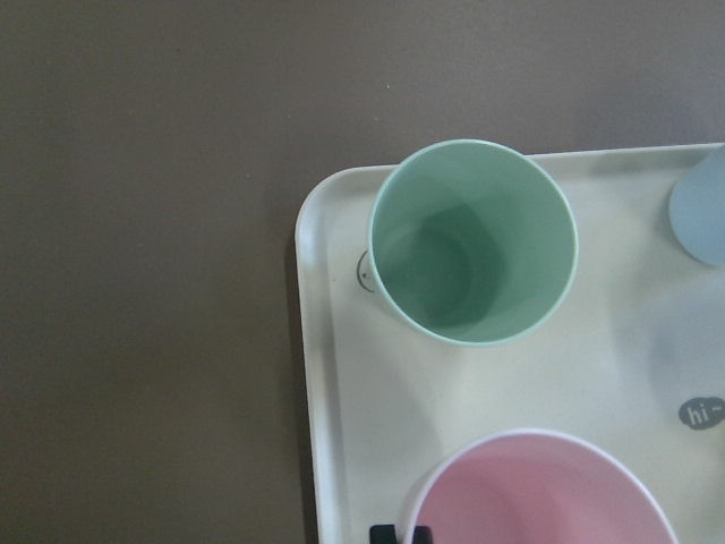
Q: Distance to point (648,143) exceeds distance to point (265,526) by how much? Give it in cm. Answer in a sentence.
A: Depth-wise, point (648,143) exceeds point (265,526) by 5.1 cm.
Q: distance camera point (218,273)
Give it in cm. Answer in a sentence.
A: Point (218,273) lies at roughly 26.1 cm from the camera.
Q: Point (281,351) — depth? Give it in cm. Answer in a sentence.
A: From where the picture was taken, point (281,351) is about 25.8 cm away.
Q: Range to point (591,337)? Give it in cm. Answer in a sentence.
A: Seen from the camera, point (591,337) lies at a depth of 27.3 cm.
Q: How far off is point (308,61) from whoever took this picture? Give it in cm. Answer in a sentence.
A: The distance from the camera to point (308,61) comes out to 28.3 cm.
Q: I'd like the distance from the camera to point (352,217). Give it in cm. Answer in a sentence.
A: Point (352,217) has a depth from the camera of 27.0 cm.
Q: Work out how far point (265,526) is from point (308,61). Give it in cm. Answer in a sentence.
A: As the crow flies, point (265,526) to point (308,61) is 23.5 cm.
